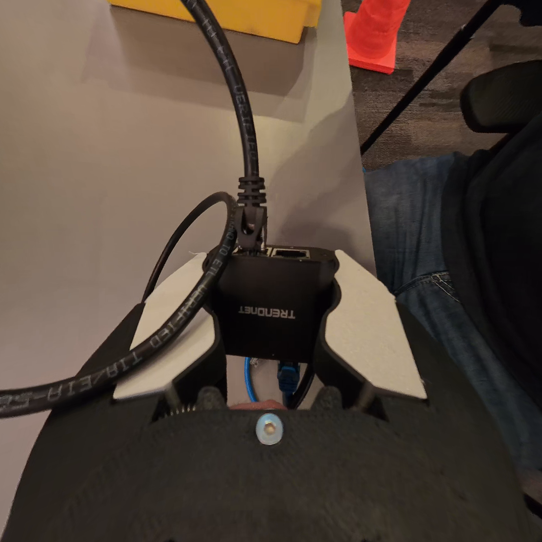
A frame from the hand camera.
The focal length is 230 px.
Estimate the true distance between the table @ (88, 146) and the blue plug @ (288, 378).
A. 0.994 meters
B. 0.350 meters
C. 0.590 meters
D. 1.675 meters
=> B. 0.350 meters
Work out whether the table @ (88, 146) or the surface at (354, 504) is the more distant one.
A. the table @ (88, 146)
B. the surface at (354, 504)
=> A. the table @ (88, 146)
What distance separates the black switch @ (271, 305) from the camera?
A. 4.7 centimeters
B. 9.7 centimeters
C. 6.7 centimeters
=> B. 9.7 centimeters
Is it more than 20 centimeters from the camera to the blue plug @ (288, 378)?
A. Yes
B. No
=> B. No
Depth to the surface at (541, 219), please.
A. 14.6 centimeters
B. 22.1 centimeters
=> B. 22.1 centimeters
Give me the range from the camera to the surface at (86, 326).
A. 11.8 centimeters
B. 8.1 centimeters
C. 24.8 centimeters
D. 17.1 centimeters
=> C. 24.8 centimeters
